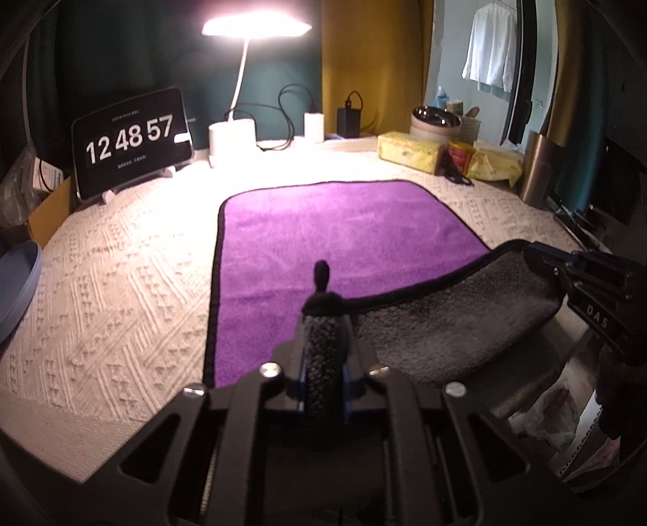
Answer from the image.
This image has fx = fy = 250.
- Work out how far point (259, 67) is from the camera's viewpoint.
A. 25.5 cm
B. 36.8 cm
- B.
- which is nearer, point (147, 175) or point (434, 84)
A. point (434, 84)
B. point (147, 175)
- B.
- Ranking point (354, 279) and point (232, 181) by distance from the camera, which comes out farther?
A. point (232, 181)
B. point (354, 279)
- A.
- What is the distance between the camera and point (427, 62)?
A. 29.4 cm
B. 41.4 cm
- B.
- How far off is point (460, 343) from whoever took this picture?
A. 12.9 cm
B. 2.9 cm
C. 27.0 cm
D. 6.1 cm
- A.
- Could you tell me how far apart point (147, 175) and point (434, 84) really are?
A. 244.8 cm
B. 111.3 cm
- A.
